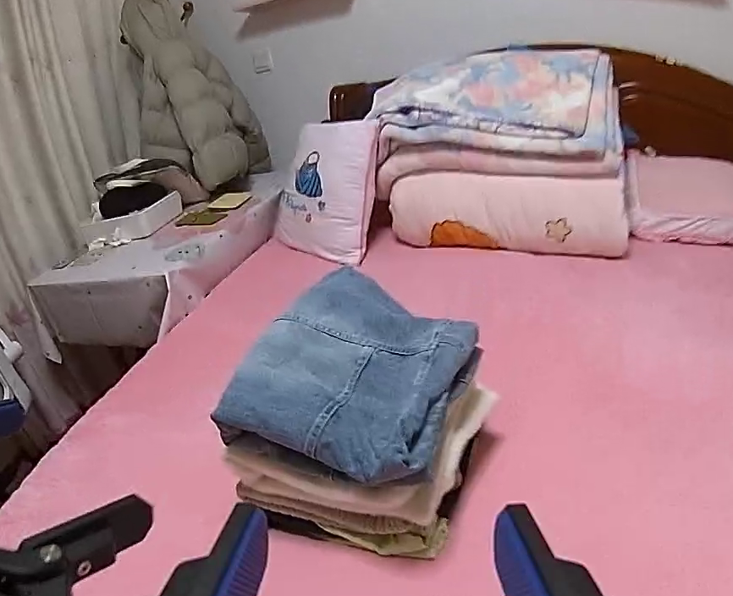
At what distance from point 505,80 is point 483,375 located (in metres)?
0.757

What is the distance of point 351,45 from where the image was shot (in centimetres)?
179.8

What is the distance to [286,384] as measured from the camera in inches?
22.87

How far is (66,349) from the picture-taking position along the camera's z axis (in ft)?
5.167

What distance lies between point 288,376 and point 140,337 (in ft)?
2.834

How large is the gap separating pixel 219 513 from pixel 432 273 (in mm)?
737

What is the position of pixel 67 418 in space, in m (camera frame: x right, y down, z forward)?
(-1.080, 0.393, 1.605)

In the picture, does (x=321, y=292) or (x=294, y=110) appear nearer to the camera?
(x=321, y=292)

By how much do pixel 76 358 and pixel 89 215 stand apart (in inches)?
20.08

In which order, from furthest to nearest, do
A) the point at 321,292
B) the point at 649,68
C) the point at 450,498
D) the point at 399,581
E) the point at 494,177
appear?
the point at 649,68, the point at 494,177, the point at 321,292, the point at 450,498, the point at 399,581

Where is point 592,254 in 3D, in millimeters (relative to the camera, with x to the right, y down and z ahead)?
(535, -117, 1158)

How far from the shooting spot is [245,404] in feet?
1.825

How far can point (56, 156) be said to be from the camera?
155.2 cm

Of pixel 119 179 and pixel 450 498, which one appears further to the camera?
pixel 119 179

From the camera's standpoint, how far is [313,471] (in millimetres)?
539

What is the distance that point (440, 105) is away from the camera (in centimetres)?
118.6

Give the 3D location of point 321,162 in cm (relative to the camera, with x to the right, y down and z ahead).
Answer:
(-11.7, -35.4, 131.2)

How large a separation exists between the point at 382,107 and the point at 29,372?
138.3cm

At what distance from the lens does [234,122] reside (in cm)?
174.7

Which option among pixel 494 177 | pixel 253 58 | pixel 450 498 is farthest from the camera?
pixel 253 58

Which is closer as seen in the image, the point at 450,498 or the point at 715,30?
the point at 450,498

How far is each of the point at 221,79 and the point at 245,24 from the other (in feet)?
1.328

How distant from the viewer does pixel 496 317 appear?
99.2 cm
